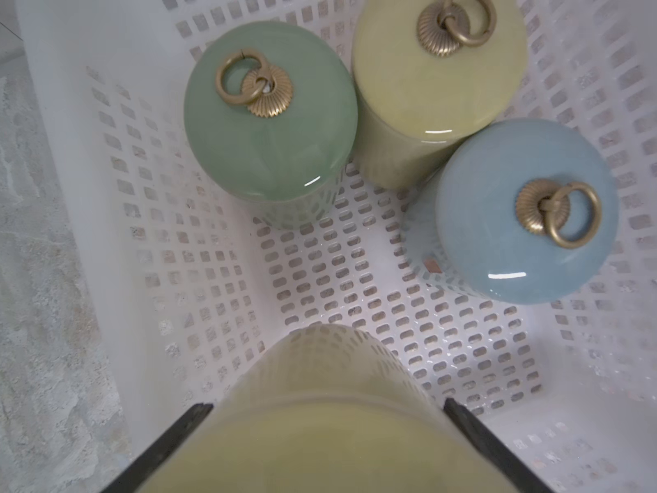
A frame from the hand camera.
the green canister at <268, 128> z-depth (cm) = 12.0
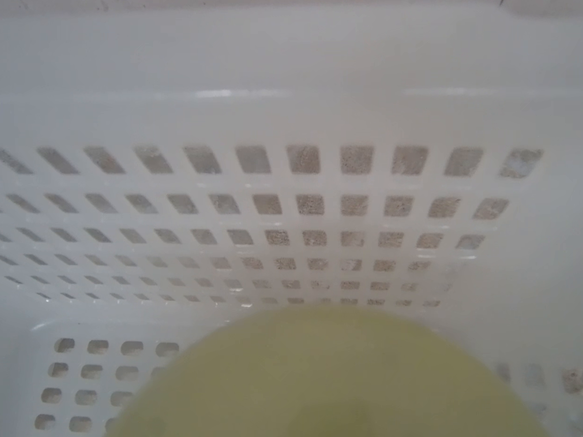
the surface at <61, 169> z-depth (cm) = 7.4
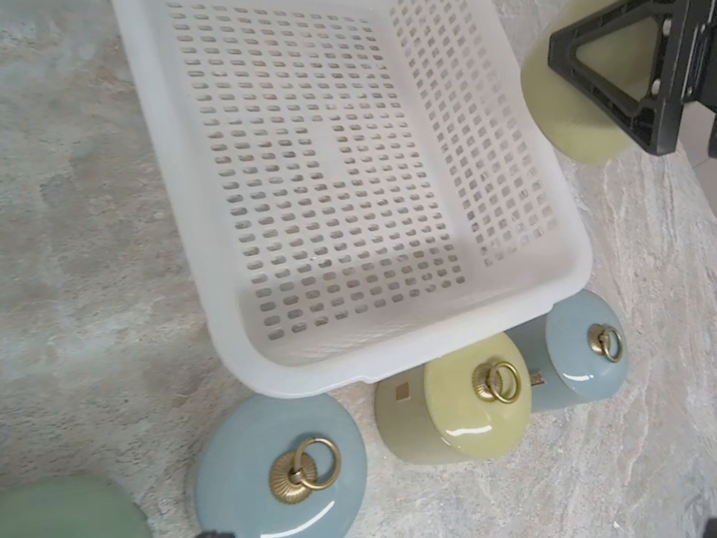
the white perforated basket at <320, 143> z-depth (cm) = 41.2
